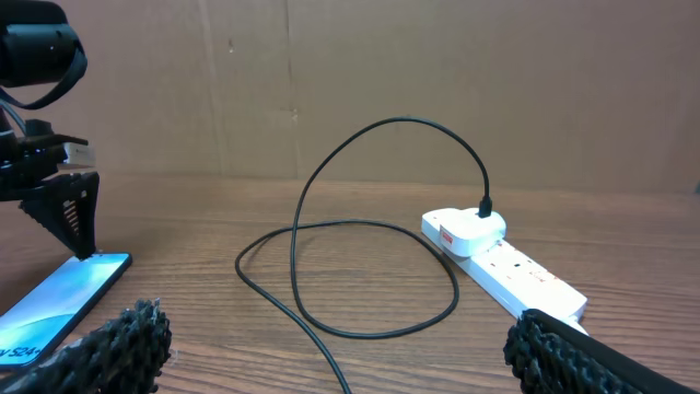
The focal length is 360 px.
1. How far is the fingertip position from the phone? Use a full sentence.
The phone sits 38.5 cm from the gripper's fingertips.
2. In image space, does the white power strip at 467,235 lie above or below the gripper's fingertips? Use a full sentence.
In the camera image, the white power strip at 467,235 is above the gripper's fingertips.
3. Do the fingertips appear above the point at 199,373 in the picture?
Yes.
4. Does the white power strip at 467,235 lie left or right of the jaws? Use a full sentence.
Horizontally, the white power strip at 467,235 is offset from the gripper to the right.
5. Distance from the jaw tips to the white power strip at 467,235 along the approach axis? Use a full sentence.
In the gripper's forward direction, the gap from the tips to the white power strip at 467,235 measures 25.5 cm.
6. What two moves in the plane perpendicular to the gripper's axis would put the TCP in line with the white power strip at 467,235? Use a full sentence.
Aligning the claw with the white power strip at 467,235 in the gripper frame takes 12.7 cm right and 12.5 cm down.
